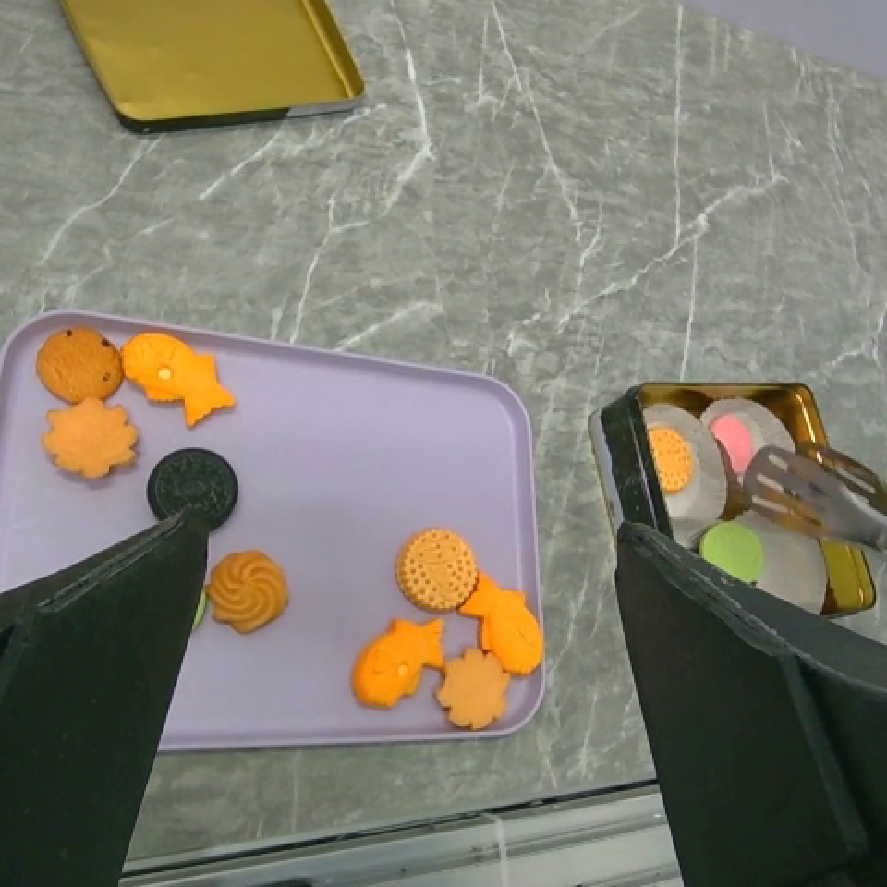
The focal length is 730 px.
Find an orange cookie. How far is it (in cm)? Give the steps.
Pixel: (671, 457)
Edge pixels: (666, 427), (681, 490)
Apparent span = √((681 − 666)² + (490 − 427)²) = 65 px
Physical span ≈ 4.6 cm
Depth = focal length × physical span / apparent span = 730 × 4.6 / 65 = 51.7 cm
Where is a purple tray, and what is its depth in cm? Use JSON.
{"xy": [350, 446], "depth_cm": 43.3}
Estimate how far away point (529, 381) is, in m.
0.51
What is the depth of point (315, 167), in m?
0.49
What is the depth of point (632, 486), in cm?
47.4
